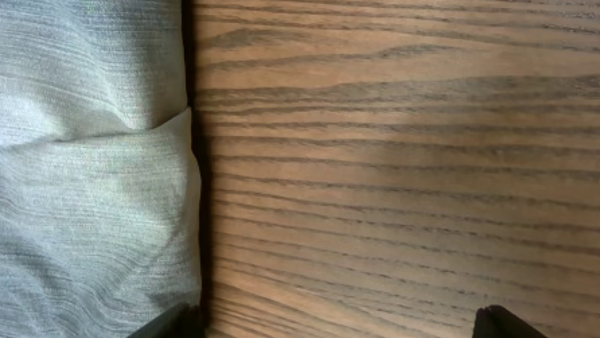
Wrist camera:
Seen from the camera, point (312, 104) lies at a depth of 7 inches.
Seen from the camera, point (237, 46) lies at a depth of 8 inches.
Seen from the camera, point (101, 279) lies at a depth of 9 inches.
